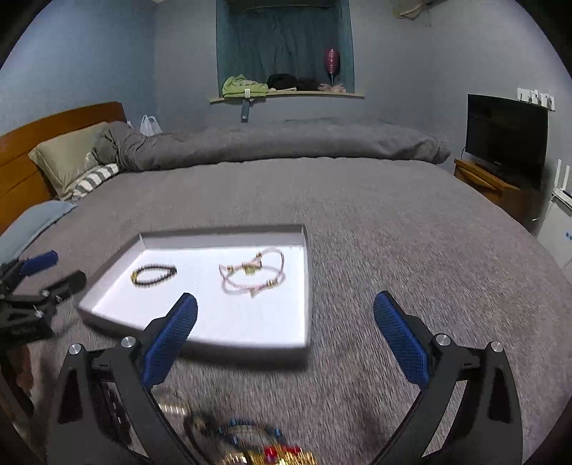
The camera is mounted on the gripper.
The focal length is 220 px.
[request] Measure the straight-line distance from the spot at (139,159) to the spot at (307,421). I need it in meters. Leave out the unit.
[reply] 1.146
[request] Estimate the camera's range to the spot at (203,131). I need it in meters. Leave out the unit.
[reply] 1.106
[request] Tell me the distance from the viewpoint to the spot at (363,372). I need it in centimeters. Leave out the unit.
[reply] 14.7
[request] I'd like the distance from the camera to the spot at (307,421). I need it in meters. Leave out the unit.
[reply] 0.120
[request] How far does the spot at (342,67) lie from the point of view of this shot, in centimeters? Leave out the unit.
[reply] 189.3
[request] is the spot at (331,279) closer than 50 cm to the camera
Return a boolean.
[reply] true
